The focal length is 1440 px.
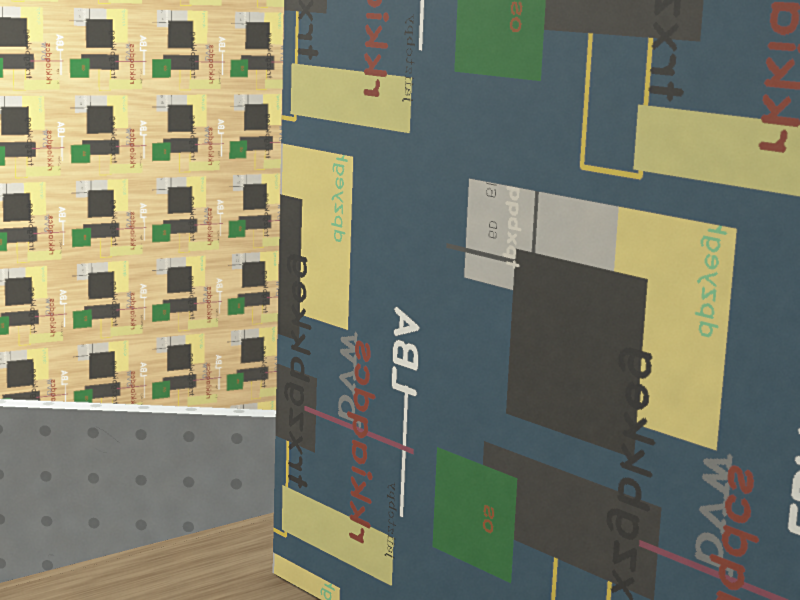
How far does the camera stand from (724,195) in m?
0.284

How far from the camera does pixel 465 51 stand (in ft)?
1.096

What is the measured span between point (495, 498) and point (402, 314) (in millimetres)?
52

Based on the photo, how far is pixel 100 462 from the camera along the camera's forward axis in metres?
1.256

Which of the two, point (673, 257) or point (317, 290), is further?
point (317, 290)

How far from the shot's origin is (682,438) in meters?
0.299

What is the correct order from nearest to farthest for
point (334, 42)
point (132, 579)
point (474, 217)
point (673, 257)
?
point (673, 257) → point (474, 217) → point (334, 42) → point (132, 579)

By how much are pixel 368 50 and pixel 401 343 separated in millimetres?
74

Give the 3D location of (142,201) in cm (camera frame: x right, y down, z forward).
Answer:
(-49.9, -19.1, 279.9)

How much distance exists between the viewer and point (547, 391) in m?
0.327

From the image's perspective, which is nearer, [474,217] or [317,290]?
[474,217]

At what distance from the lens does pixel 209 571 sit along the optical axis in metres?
0.420

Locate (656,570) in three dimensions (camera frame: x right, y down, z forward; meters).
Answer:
(0.055, 0.058, 0.309)

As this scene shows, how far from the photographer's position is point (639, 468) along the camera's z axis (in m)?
0.309

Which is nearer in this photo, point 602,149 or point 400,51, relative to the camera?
point 602,149

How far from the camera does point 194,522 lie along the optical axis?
4.158 ft

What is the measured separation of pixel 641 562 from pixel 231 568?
152 mm

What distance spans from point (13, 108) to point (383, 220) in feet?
7.890

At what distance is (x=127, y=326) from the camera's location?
2.838 metres

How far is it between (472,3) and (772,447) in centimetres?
12.2

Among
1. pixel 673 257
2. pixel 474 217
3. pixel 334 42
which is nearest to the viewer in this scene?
pixel 673 257

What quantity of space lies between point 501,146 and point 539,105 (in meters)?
0.015

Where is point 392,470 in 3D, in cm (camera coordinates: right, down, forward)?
(-0.2, 4.4, 37.2)
